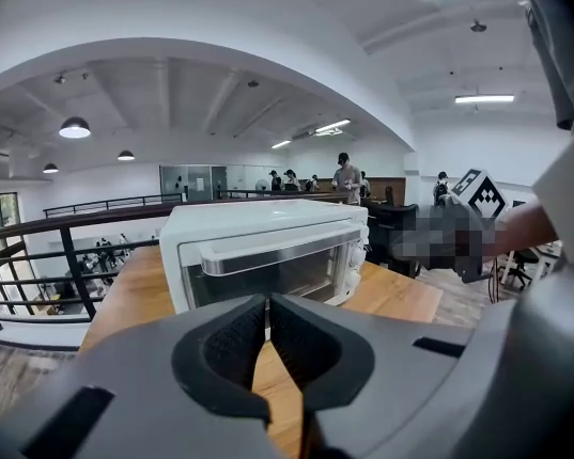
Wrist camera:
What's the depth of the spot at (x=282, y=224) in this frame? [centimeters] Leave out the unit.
25.4
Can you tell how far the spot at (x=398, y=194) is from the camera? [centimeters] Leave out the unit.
421.8
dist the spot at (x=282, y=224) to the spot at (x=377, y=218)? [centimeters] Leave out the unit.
89.9
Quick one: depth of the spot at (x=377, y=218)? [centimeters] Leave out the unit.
94.9
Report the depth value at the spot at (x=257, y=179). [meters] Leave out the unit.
5.306
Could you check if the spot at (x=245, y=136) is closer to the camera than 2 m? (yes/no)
no
